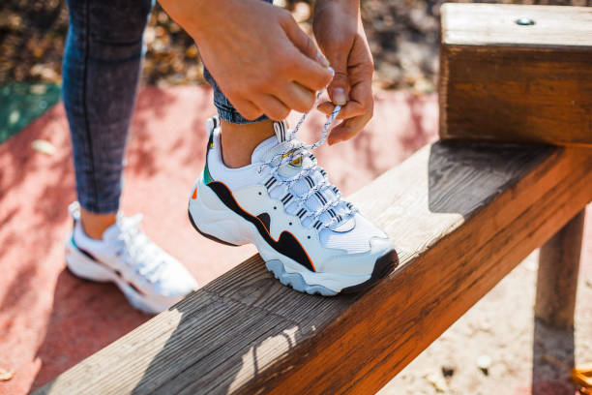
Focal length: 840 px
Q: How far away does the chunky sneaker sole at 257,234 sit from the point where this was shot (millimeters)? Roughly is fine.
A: 1031
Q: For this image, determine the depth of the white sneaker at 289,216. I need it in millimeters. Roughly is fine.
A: 998
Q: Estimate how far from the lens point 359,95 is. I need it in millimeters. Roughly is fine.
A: 990
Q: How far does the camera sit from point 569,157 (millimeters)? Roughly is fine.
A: 1253
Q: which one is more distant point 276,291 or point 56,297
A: point 56,297
